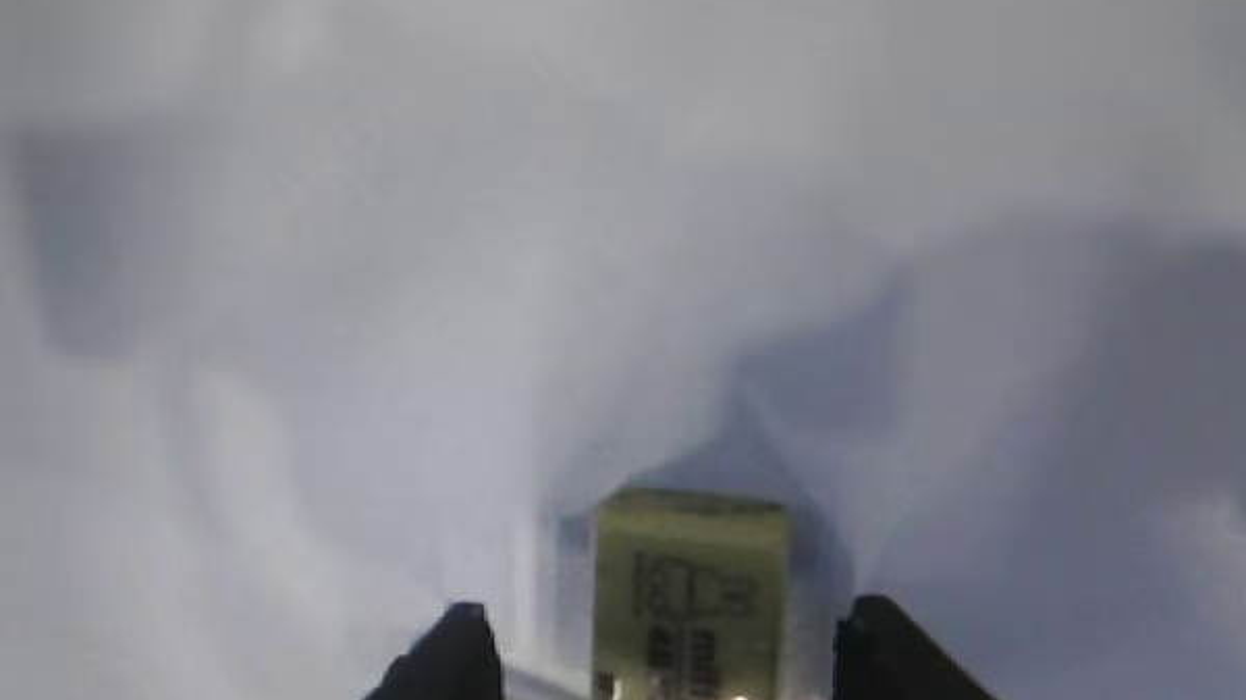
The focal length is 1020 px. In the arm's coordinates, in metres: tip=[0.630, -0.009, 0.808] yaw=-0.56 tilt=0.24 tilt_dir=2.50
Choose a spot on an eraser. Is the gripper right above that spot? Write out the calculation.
Eraser: pixel (690, 640)
Where the gripper would land: (659, 628)
Error right in the picture ≈ 0.005 m
Error up in the picture ≈ 0.002 m
Picture right, in the arm's axes = (cos(yaw), sin(yaw)) = (cos(-0.56), sin(-0.56)) = (0.847, -0.531)
Picture up, in the arm's axes = (-sin(yaw), cos(yaw)) = (0.531, 0.847)
Move = error right × picture right + error up × picture up = 0.005 × (0.847, -0.531) + 0.002 × (0.531, 0.847) = (0.005, -0.001) m
Target = tip + move = (0.630, -0.009) + (0.005, -0.001) = (0.635, -0.010) m
Length of the move = √(0.005² + (-0.001)²) = 0.005 m
Lined up (within 0.02 m)? 0.005 < 0.02, so yes
